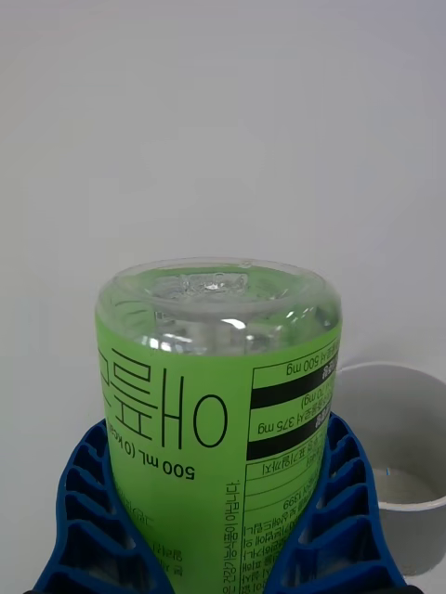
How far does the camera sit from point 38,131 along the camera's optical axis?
1.409 feet

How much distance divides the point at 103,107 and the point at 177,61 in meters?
0.105

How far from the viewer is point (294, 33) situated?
17.57 inches

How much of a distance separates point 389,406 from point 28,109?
62.1 cm

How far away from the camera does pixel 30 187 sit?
43.9cm

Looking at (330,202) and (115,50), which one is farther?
(330,202)

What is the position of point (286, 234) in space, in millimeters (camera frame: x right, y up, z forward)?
(89, 89, 502)

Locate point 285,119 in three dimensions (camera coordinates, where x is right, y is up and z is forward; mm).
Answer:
(82, 231, 467)

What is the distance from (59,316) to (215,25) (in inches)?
16.11

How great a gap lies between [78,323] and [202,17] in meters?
0.407

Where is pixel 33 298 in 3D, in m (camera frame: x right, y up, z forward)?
(-0.240, 0.001, 0.464)

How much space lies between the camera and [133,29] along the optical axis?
1.388 ft

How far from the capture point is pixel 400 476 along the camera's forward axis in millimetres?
558

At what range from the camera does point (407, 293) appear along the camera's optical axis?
22.05 inches

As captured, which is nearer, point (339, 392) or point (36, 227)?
point (36, 227)

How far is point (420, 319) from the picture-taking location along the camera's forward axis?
1.888ft

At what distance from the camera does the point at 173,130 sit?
1.480ft

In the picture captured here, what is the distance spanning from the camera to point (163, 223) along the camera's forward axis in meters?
0.472

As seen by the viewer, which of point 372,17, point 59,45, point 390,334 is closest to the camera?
point 59,45

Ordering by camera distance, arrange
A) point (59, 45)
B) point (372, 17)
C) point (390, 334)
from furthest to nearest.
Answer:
point (390, 334)
point (372, 17)
point (59, 45)

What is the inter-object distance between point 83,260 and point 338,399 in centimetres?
41.2

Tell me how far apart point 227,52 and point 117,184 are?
0.209 metres

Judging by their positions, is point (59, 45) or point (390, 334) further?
point (390, 334)
